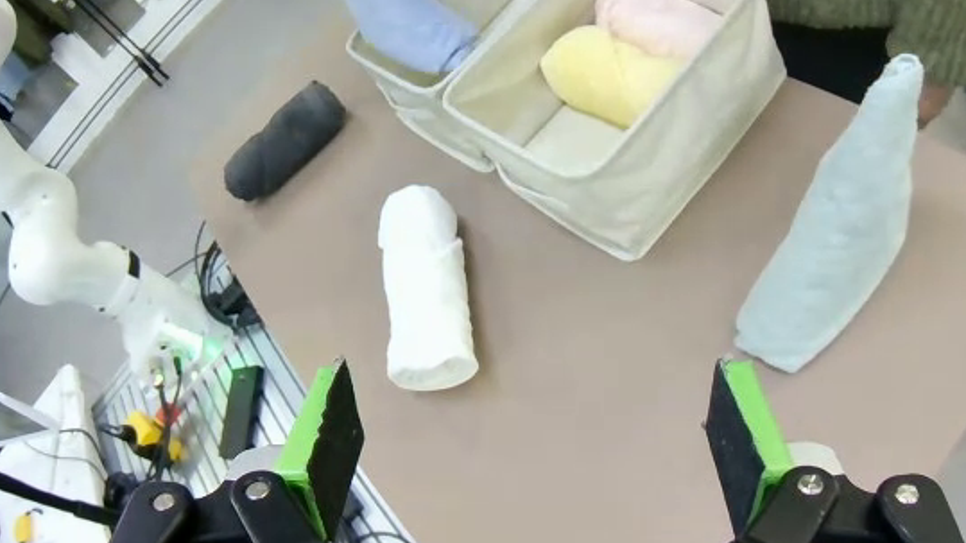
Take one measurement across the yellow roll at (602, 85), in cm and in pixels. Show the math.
True size ≈ 9.2 cm
Edges: (591, 116), (621, 39)
Size in the image = √((621 − 591)² + (116 − 39)²) = 83 px
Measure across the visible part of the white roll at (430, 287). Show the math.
True size ≈ 8.0 cm
Edges: (386, 291), (466, 285)
Size in the image = √((466 − 386)² + (291 − 285)²) = 80 px
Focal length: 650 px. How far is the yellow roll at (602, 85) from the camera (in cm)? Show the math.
Depth = focal length × true size ÷ size in the image = 650 × 9.2 ÷ 83 = 72.0 cm
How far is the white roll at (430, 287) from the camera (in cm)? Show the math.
Depth = focal length × true size ÷ size in the image = 650 × 8.0 ÷ 80 = 65.0 cm
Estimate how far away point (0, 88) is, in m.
3.327
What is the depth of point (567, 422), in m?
0.554
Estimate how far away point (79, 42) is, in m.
3.590
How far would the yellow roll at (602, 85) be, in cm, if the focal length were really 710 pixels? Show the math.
Depth = focal length × true size ÷ size in the image = 710 × 9.2 ÷ 83 = 78.7 cm
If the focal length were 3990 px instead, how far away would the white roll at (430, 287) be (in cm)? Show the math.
Depth = focal length × true size ÷ size in the image = 3990 × 8.0 ÷ 80 = 399.0 cm
